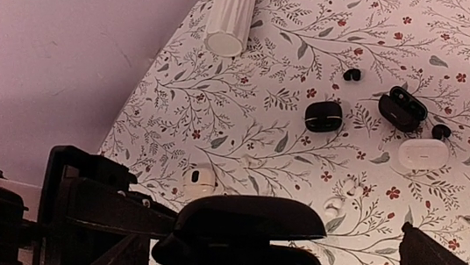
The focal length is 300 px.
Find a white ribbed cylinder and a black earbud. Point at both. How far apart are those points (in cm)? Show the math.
White ribbed cylinder: at (228, 25), depth ≈ 50.8 cm
Black earbud: at (440, 131), depth ≈ 35.1 cm
Difference in the image plane ≈ 34.3 cm
Depth difference = 50.8 - 35.1 = 15.7 cm
Distance = √(difference in the image plane² + depth difference²) = √(34.3² + 15.7²) = 37.7 cm
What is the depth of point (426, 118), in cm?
37.5
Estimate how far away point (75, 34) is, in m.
0.541
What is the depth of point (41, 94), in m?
0.501
